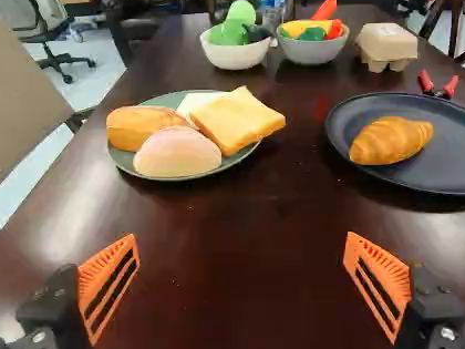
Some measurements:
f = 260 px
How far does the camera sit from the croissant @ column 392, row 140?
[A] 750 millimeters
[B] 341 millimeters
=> B
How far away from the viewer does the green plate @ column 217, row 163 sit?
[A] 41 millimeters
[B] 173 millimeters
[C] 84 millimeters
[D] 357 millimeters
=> D
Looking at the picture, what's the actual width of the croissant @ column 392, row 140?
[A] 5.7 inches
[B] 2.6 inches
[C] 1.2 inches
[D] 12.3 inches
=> B
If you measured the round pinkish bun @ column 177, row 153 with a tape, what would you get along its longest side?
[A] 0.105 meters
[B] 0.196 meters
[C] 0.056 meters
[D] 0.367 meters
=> A
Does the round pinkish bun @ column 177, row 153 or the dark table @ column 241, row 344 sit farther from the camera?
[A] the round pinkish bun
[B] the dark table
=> A
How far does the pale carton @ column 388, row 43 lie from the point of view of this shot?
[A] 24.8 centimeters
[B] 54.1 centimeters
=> B
